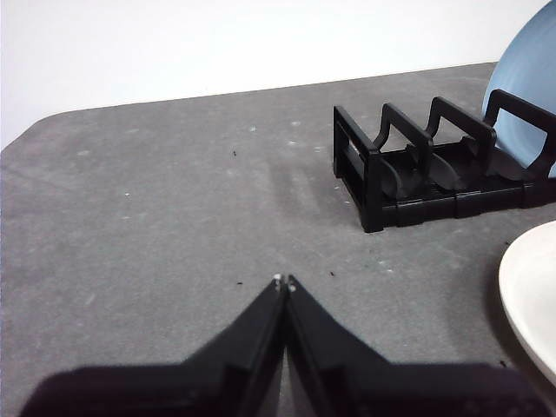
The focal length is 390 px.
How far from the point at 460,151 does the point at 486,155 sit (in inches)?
3.87

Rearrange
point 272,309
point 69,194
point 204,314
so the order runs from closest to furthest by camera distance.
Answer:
point 272,309
point 204,314
point 69,194

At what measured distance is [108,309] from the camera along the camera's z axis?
289mm

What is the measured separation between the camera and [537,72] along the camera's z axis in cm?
41.9

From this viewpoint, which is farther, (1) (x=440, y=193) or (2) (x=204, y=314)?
(1) (x=440, y=193)

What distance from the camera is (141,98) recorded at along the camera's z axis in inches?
28.61

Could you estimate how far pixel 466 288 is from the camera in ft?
0.924

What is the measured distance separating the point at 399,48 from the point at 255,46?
270mm

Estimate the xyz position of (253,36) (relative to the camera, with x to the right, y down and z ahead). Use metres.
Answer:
(-0.055, -0.305, 0.700)

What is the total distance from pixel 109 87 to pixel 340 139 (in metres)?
0.501

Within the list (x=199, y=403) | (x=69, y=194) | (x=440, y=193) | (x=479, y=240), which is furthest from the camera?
(x=69, y=194)

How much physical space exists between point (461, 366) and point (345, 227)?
298mm

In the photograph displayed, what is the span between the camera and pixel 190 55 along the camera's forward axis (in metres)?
0.701

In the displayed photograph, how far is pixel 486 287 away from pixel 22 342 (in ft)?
1.062

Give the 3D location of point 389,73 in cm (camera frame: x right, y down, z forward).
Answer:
(20.4, -26.3, 76.8)

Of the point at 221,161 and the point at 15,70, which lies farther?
the point at 15,70

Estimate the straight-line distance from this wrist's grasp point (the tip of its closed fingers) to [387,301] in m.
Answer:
0.166

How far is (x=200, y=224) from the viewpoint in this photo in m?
0.374

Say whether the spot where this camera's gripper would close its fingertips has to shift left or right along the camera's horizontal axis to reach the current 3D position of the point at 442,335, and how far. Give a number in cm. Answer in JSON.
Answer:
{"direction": "right", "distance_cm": 10.0}

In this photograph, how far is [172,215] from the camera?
1.283 ft

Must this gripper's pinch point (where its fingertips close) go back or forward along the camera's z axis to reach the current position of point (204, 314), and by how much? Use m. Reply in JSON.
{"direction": "forward", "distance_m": 0.146}

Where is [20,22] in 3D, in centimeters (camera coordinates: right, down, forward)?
(-43.0, -30.5, 64.0)

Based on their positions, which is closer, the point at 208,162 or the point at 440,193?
the point at 440,193

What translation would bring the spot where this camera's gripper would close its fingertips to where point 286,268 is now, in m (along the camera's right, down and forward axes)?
(0.001, 0.021, 0.180)

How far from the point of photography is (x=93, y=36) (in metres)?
0.665

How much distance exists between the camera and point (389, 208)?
0.341 metres

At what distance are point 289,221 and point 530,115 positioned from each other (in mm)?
243
